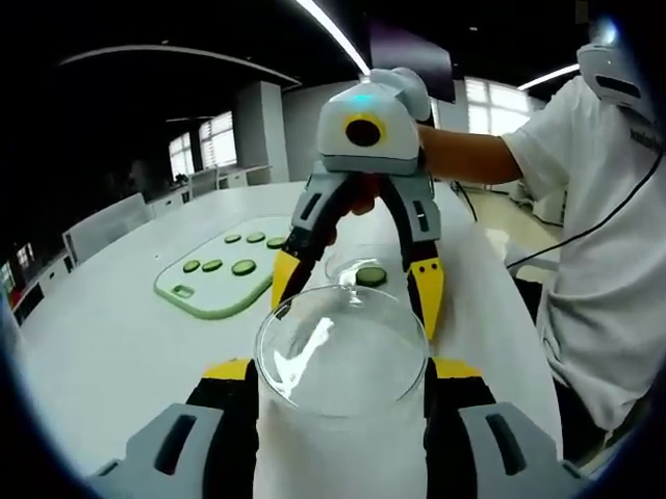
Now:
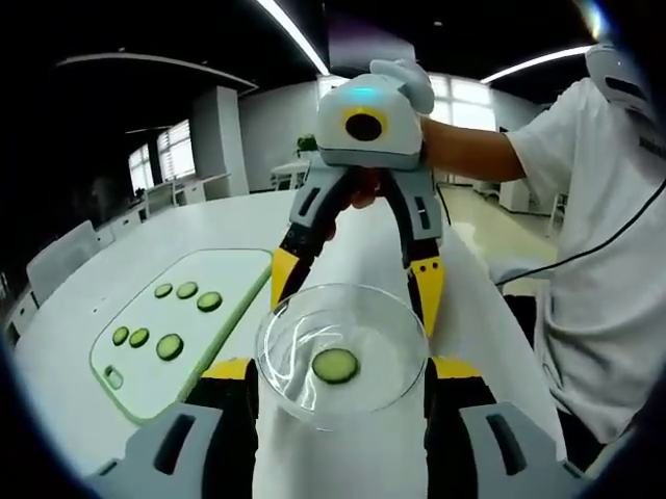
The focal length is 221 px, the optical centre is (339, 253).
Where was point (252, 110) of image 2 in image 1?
[295, 105]
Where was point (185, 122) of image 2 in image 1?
[228, 113]
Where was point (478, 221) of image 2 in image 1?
[511, 230]
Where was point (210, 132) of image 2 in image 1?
[253, 124]
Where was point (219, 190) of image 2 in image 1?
[260, 180]
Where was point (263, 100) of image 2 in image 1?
[307, 96]
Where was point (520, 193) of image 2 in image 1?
[553, 204]
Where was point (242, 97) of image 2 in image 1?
[286, 92]
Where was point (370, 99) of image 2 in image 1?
moved
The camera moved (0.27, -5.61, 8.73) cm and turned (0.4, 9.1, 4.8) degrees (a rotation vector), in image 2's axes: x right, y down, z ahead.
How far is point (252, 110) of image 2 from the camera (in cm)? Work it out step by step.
Same point in image 1: (295, 105)
Lens distortion: too large to triangulate
Depth by eye ~ 393.0 cm
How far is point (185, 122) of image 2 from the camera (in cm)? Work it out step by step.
Same point in image 1: (228, 113)
Lens distortion: too large to triangulate
Depth by eye ~ 329.4 cm
